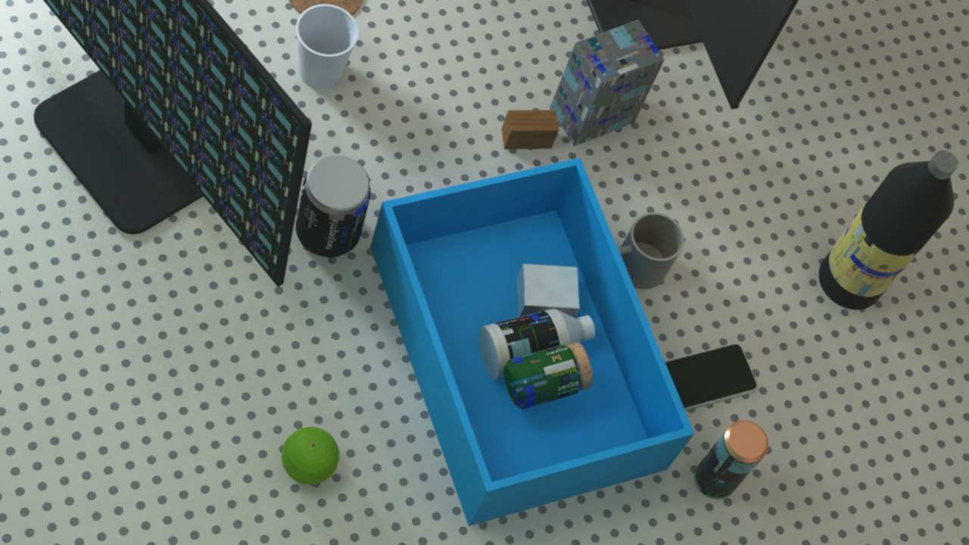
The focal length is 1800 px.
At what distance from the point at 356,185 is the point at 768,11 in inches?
21.17

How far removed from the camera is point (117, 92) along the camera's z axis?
228.5 cm

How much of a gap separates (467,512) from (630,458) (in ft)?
0.661

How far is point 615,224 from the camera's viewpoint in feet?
7.679

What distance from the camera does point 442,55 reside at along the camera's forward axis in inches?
94.91

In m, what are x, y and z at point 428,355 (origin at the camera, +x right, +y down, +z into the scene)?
(-0.066, 0.097, 2.118)

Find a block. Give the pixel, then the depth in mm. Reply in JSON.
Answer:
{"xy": [530, 129], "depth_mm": 2326}

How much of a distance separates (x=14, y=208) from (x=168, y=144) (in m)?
0.217

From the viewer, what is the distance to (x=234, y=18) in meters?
2.378

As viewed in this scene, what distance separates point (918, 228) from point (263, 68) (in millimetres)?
826

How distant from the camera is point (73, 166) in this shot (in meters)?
2.227

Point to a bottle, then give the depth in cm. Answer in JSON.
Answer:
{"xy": [530, 337], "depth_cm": 216.8}

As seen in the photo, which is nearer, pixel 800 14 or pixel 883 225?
pixel 883 225

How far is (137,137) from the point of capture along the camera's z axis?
88.90 inches

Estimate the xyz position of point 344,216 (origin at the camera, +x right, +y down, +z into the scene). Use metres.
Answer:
(-0.168, -0.066, 2.154)

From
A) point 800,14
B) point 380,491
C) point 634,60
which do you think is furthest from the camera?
point 800,14

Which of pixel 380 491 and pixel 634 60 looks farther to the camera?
pixel 634 60

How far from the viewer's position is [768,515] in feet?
7.200

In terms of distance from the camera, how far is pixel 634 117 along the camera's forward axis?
7.876 ft
